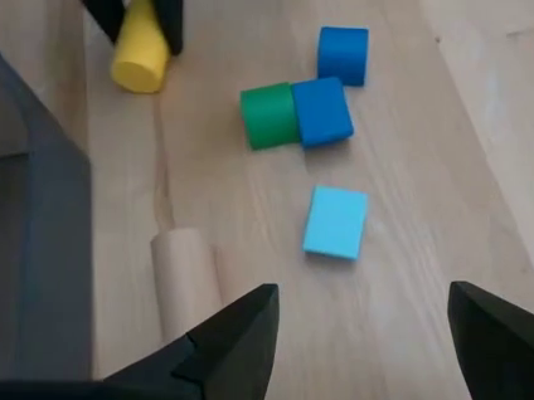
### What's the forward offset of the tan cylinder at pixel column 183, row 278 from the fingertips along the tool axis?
around 8.0 cm

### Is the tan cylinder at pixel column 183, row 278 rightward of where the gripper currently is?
no

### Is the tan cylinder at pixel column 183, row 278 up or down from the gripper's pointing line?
down

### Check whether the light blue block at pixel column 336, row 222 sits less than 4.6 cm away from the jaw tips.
no

